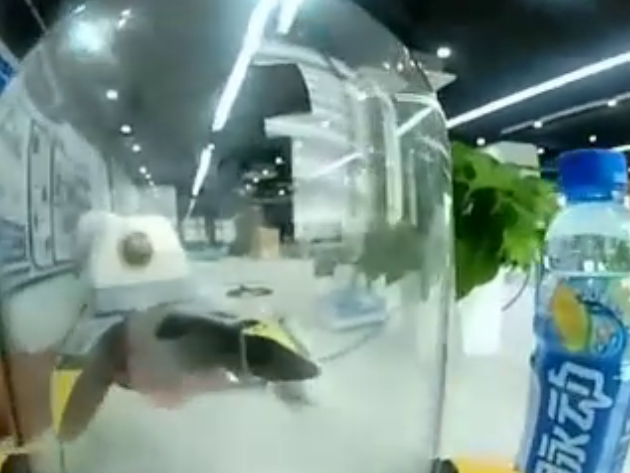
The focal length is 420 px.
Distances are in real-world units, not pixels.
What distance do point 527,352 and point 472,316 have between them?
0.116 m

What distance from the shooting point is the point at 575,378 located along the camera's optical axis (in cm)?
16.3

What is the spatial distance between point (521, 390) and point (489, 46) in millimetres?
3662

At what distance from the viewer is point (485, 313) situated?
2.020 feet

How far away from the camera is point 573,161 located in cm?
18.0

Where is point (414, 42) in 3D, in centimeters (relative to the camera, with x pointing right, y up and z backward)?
(93.6, 169.2, -337.6)

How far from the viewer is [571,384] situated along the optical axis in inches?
6.47

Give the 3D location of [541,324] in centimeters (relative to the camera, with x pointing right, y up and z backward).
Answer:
(11.7, -4.2, -18.9)

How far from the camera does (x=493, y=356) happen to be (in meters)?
0.581

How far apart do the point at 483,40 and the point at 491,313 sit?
340.6 centimetres

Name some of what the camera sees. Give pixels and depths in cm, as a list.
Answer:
- green plant [497,213]: 53.3 cm

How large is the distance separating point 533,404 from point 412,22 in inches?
138.64

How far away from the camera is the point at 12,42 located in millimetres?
2353

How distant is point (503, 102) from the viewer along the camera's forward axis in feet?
13.896

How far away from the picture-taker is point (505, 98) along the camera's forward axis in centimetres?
415.2
